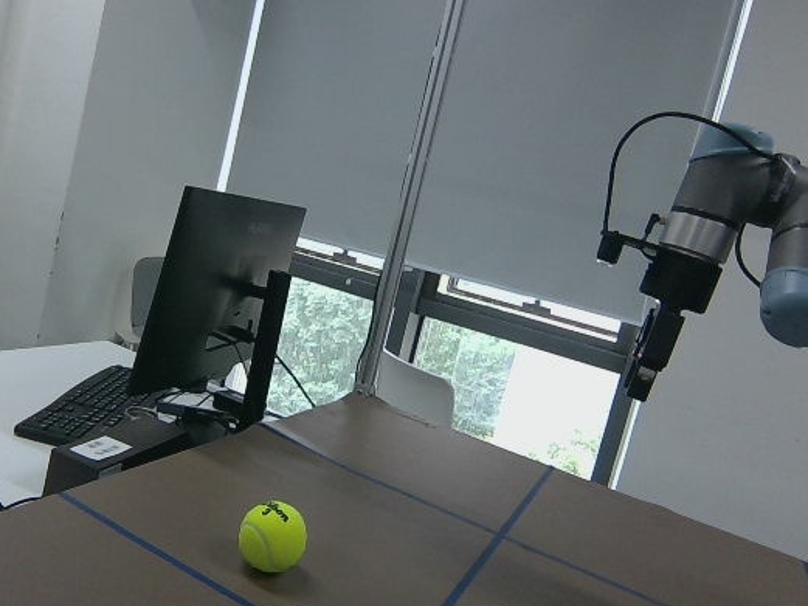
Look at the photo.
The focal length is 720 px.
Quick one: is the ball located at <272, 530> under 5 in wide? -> yes
